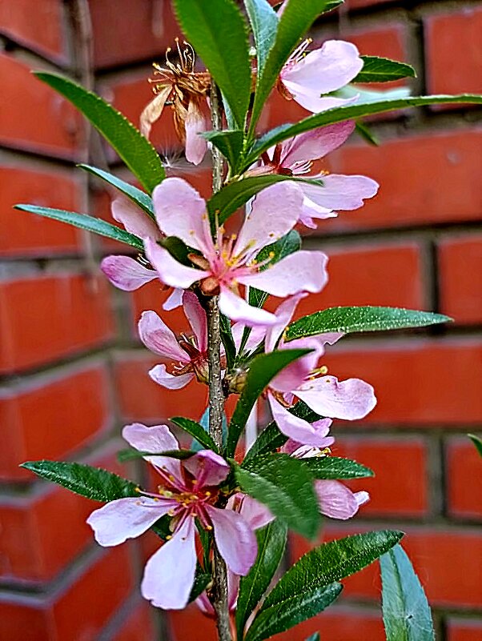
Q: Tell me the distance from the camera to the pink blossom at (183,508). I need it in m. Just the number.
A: 0.163
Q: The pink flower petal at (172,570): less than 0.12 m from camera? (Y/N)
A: N
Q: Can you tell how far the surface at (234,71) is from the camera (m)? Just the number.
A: 0.145
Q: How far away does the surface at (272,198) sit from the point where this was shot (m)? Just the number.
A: 0.149
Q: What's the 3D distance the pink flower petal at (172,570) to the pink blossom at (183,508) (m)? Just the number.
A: 0.013
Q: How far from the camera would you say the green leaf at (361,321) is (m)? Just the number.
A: 0.157
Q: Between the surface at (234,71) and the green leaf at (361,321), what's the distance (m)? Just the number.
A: 0.048
